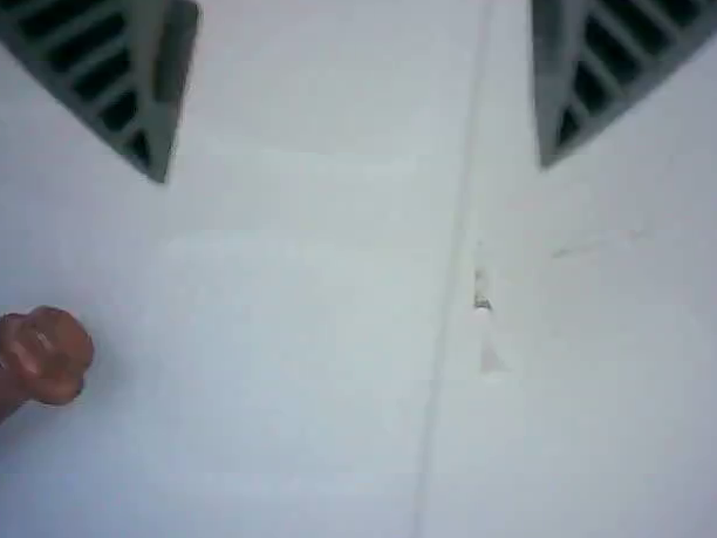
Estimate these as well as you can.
[request] How far does the surface at (615,229) lie from the point of view of this shot?
[reply] roughly 236 mm
[request] How far does the surface at (468,35) lie from the point of view of this shot?
[reply] roughly 247 mm
[request] How far does the surface at (600,250) lie from the point of view of this shot?
[reply] roughly 234 mm
[request] How far does the surface at (646,256) lie from the point of view of this shot?
[reply] roughly 235 mm
[request] How far does the surface at (287,92) lie from the point of view of this shot?
[reply] roughly 236 mm
[request] How far does the surface at (555,434) lie from the point of view of this shot?
[reply] roughly 220 mm
